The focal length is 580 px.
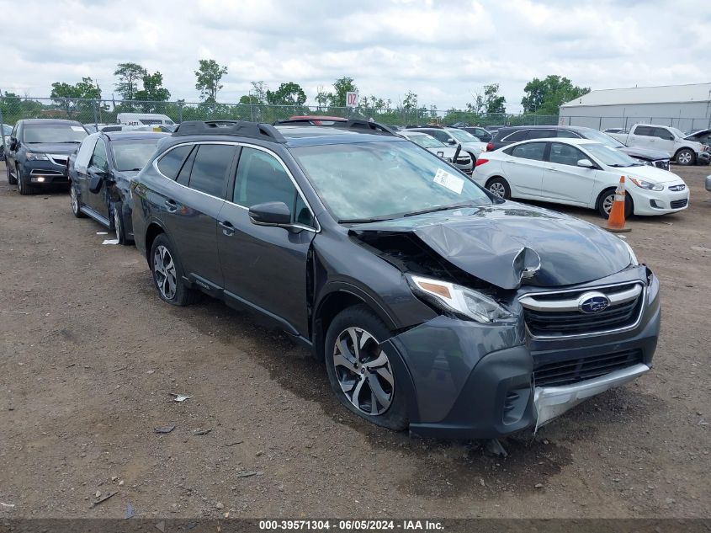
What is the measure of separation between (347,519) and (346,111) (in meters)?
27.6

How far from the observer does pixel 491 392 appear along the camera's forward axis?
9.52ft

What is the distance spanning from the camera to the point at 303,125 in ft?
17.5

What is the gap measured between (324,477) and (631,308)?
2.02 m

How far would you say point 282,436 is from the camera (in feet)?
11.7

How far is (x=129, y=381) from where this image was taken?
14.2ft

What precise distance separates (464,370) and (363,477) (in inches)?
32.7

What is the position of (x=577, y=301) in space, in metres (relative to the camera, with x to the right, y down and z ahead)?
(1.21, 0.19, 3.16)

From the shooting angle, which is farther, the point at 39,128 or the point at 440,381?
the point at 39,128

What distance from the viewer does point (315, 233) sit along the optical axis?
12.5 ft

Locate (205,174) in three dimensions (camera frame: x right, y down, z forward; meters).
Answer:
(-1.32, -0.81, 5.09)

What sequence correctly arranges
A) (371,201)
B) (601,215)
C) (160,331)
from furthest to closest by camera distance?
(601,215)
(160,331)
(371,201)

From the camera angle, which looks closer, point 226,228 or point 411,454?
point 411,454

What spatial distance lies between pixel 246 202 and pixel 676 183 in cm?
971

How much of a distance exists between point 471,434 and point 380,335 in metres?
0.71

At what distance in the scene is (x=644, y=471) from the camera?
316 cm

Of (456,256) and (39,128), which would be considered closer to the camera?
(456,256)

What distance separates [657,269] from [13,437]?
7164 millimetres

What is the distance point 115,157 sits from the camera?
886 centimetres

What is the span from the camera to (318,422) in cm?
369

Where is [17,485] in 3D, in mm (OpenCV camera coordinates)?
(-1809, 1170, 3098)

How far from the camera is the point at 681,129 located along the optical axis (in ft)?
153

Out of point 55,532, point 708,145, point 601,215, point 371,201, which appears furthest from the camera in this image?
point 708,145
